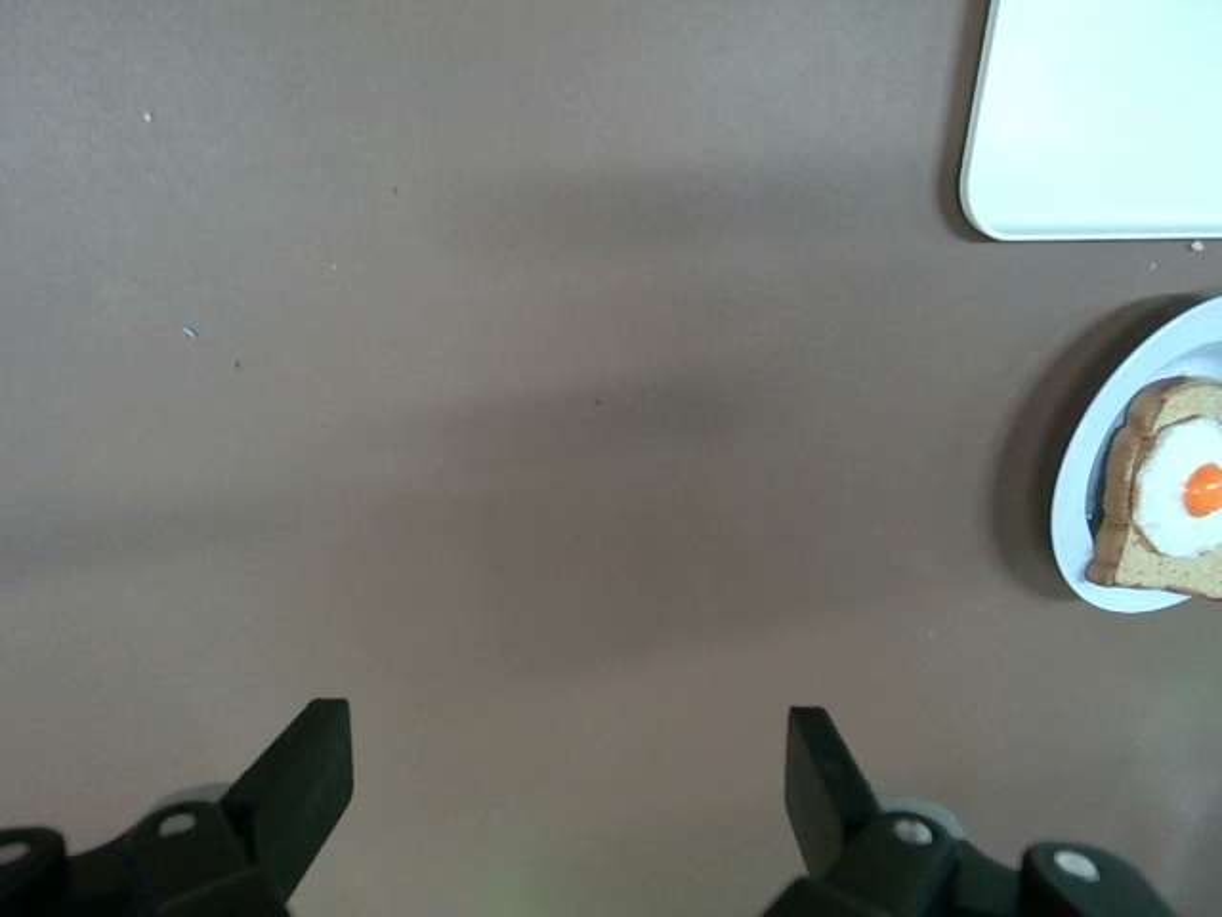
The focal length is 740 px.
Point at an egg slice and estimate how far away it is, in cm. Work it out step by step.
Location: (1177, 495)
Edge pixels: (1177, 423), (1177, 554)
Size in the image = 554 - 423 = 131 px
Real size ~ 8.6 cm
Distance = focal length * real size / size in the image = 740 * 8.6 / 131 = 48.6 cm
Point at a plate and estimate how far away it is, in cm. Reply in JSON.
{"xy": [1186, 348], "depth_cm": 44.0}
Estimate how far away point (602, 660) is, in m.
0.444
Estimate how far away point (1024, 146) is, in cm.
39.0
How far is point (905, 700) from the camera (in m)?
0.527
